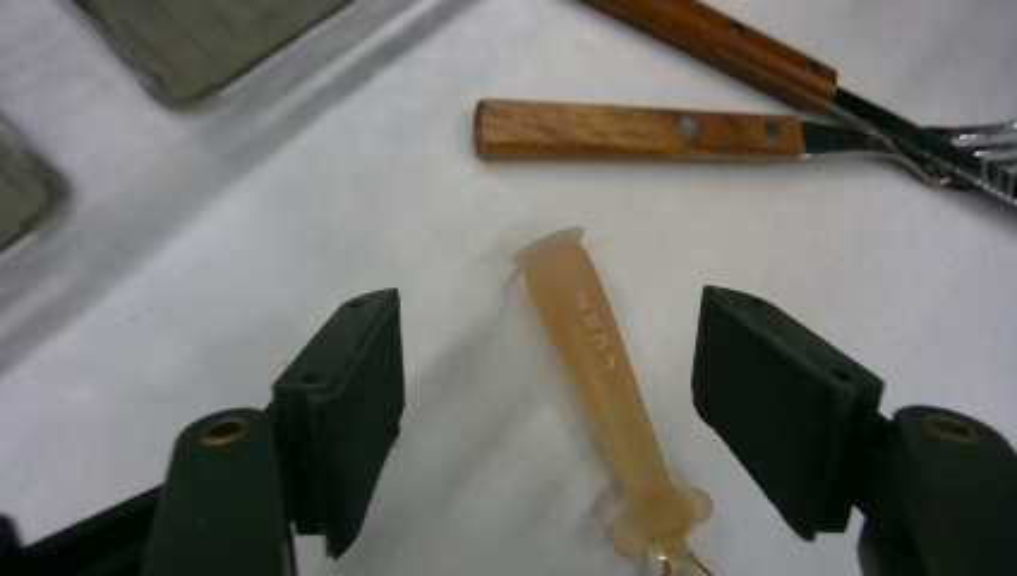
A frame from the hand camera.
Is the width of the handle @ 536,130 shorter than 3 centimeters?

Yes.

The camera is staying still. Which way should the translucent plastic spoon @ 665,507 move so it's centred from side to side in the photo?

left

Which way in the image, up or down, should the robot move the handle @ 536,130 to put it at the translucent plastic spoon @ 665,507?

down

